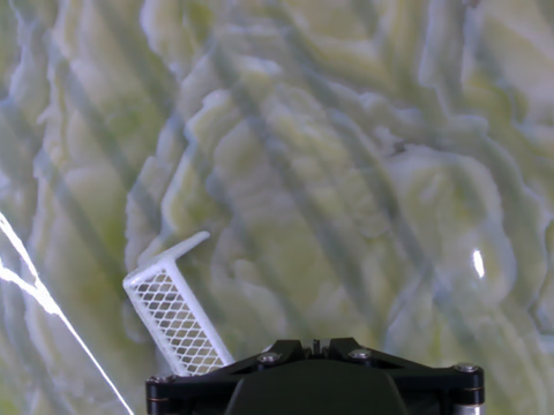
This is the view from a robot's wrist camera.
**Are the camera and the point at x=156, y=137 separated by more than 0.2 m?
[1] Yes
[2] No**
1

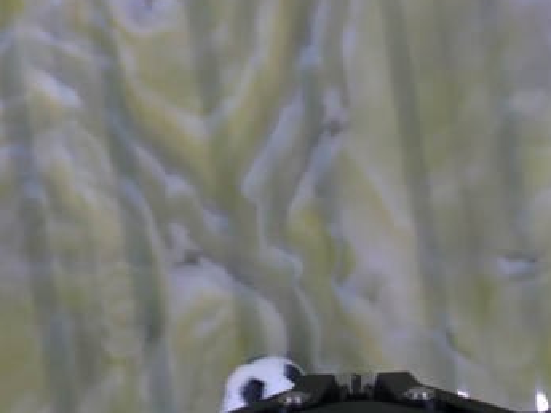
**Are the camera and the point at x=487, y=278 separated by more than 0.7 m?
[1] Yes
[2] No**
2

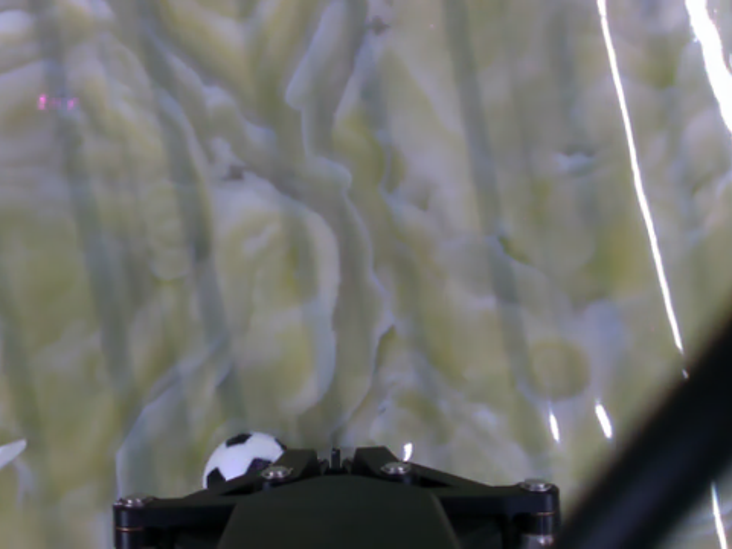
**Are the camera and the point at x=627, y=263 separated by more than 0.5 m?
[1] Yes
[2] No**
2

